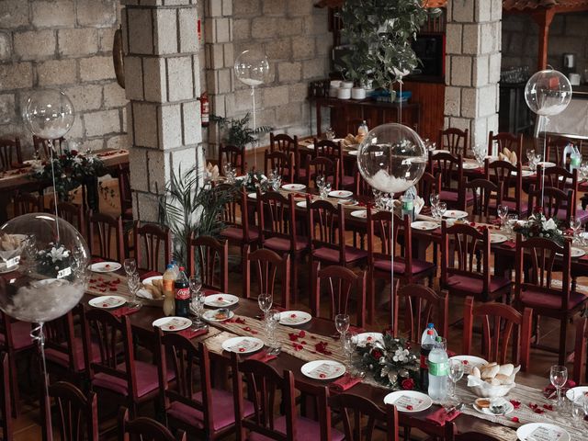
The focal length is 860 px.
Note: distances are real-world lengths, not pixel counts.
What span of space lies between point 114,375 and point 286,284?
138 cm

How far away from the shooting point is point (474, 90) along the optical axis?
11.1m

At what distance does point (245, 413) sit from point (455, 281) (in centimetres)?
265

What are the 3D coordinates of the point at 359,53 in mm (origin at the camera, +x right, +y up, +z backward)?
(370, 938, -4820)

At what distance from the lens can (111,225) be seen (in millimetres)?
7203

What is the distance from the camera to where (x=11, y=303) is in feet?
11.8

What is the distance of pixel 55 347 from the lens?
18.0ft

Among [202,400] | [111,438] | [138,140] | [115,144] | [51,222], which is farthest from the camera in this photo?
[115,144]

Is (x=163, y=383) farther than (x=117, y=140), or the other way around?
(x=117, y=140)

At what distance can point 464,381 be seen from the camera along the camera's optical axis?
15.0 feet

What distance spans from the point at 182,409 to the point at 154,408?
3.07ft

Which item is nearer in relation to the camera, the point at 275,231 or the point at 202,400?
the point at 202,400

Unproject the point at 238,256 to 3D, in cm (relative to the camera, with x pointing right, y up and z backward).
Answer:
(-60, -39, -921)

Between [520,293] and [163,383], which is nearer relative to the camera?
[163,383]

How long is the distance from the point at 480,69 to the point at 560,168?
3.03 meters

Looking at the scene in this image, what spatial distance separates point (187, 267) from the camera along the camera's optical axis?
6.89m

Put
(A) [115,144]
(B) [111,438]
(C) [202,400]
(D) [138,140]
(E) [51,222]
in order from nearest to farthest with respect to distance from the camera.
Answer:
(E) [51,222], (C) [202,400], (B) [111,438], (D) [138,140], (A) [115,144]

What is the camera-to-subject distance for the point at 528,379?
4582 mm

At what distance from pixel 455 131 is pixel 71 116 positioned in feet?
15.4

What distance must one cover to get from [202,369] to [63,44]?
27.0 ft

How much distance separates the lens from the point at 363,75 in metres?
4.82

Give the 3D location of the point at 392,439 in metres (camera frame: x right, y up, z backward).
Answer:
(0.43, -0.95, -3.72)

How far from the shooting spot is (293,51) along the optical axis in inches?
592
